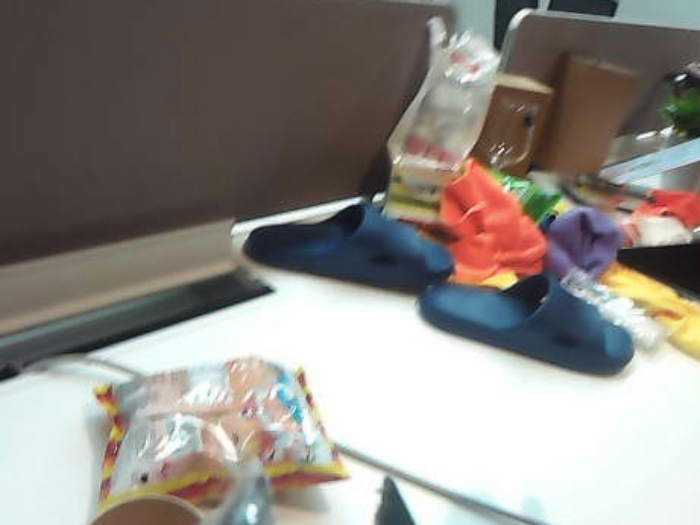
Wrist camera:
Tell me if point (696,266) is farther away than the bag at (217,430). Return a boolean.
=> False
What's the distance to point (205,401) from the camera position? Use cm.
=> Close to 57.5 centimeters.
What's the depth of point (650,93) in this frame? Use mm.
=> It's about 1837 millimeters away.
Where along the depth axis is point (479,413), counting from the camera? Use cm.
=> Looks like 73.5 centimeters.
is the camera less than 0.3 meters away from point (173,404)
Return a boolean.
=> False
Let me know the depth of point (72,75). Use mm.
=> 655 millimeters or so.
